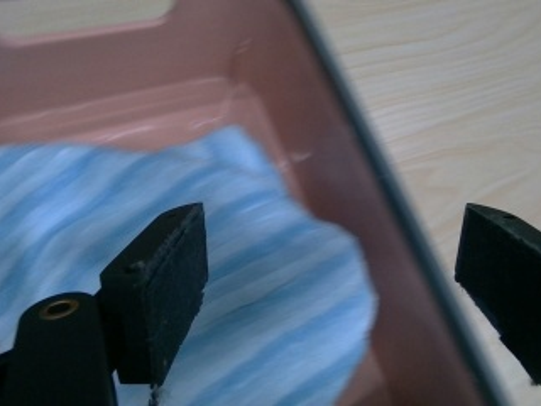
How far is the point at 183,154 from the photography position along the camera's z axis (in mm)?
161

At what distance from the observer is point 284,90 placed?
21.9 cm

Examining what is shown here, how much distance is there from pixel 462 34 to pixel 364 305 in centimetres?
29.4

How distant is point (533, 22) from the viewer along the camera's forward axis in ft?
1.134

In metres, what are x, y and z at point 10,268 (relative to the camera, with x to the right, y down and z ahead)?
(-0.103, 0.026, 0.154)

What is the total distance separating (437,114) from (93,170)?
0.249m

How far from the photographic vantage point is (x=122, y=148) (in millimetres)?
236

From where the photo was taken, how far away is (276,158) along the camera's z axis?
247mm

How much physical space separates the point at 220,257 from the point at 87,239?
0.188ft

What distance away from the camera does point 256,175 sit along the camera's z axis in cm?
15.6

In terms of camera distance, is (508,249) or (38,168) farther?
(38,168)

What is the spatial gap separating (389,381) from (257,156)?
15.3 cm

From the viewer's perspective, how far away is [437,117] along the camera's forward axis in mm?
283

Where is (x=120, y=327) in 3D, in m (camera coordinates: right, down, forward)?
(-0.027, 0.022, 0.068)

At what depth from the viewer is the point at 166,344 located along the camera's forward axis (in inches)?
2.98

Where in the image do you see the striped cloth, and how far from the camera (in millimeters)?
[262, 286], 143 millimeters

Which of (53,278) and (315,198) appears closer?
(53,278)

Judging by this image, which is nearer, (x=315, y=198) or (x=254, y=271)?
(x=254, y=271)
